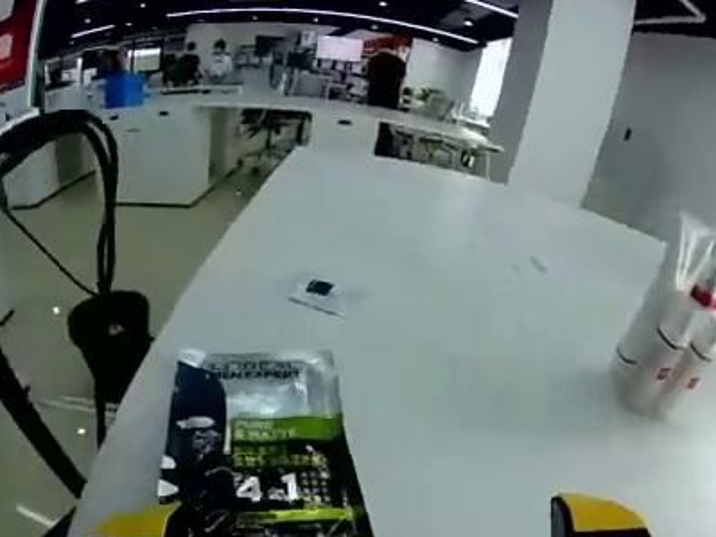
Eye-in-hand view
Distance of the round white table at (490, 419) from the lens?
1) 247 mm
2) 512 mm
1
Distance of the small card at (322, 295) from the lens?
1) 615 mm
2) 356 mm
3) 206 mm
2
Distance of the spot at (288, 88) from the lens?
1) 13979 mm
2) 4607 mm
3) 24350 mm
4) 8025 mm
2
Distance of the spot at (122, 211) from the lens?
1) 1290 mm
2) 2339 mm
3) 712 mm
2
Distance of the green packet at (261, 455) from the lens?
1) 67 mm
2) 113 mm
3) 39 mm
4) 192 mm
4
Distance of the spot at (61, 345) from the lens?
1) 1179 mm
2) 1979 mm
1
